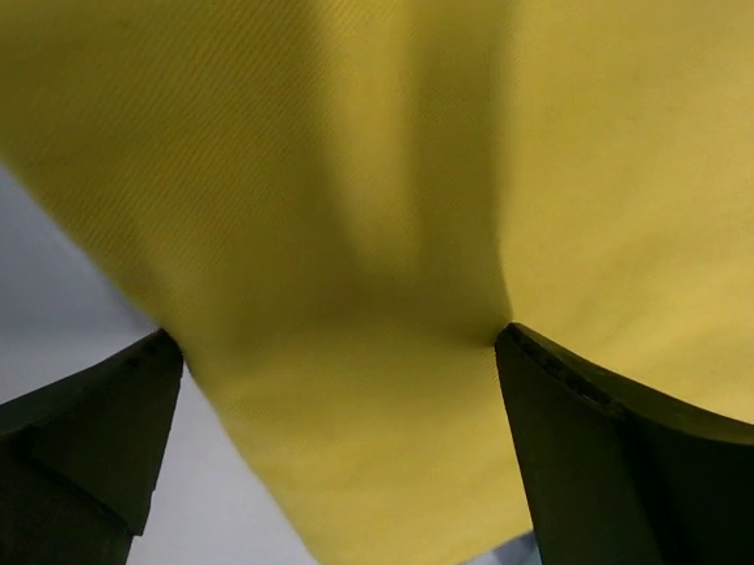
Q: Is the yellow cloth @ (348, 135) less than 5 centimeters from where the fingers end? Reply YES or NO.
A: NO
